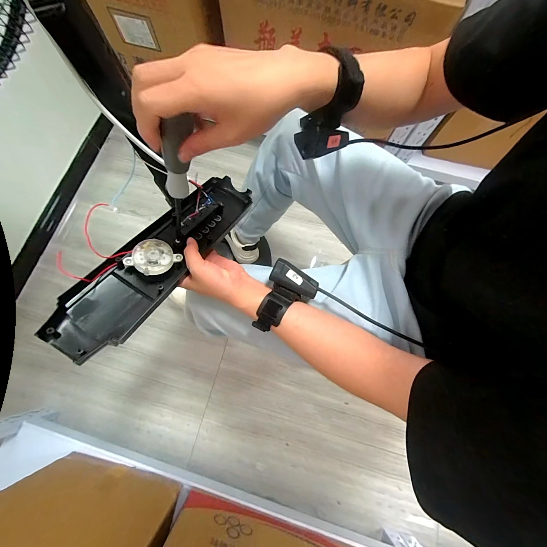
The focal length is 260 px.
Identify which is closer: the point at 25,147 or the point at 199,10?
the point at 199,10

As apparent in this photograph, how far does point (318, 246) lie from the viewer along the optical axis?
1053 mm

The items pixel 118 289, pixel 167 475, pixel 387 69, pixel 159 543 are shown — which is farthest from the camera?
pixel 167 475

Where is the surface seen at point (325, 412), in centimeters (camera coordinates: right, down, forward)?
(18.0, 48.3, 89.1)

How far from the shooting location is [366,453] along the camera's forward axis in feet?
2.830

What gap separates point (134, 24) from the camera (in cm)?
80.3

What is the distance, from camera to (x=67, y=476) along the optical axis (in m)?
0.602

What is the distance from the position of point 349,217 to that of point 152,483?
2.677ft

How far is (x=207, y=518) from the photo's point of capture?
0.596 m

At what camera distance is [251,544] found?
1.823ft

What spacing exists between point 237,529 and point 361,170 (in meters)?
0.828

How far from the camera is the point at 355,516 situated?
814 millimetres

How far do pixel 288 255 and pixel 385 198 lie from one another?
0.605 meters

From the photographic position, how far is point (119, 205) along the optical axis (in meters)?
1.100

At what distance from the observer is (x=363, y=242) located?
45.6cm

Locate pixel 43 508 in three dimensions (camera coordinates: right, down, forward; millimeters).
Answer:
(-458, 467, 510)

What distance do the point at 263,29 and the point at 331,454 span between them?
52.02 inches

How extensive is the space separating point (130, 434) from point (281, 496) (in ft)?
1.781

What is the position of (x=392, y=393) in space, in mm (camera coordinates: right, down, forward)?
(129, 130, 277)

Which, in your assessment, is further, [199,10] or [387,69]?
[199,10]

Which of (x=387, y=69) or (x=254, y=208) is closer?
(x=387, y=69)

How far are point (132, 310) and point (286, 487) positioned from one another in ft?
2.728

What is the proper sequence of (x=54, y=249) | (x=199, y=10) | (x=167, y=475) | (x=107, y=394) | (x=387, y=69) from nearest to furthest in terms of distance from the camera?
(x=387, y=69) < (x=167, y=475) < (x=199, y=10) < (x=107, y=394) < (x=54, y=249)
